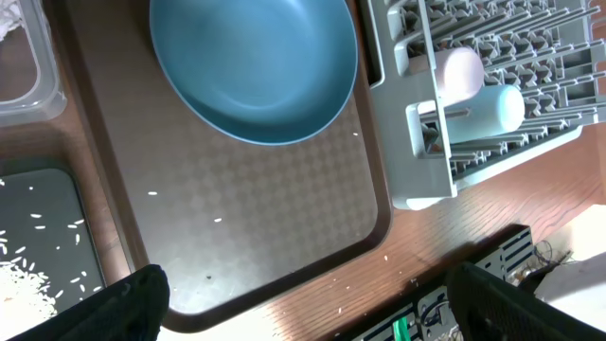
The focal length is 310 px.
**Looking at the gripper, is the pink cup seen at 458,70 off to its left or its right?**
Right

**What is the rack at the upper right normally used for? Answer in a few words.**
Holding and drying dishes

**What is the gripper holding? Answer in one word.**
Nothing

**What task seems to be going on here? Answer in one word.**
Tidying

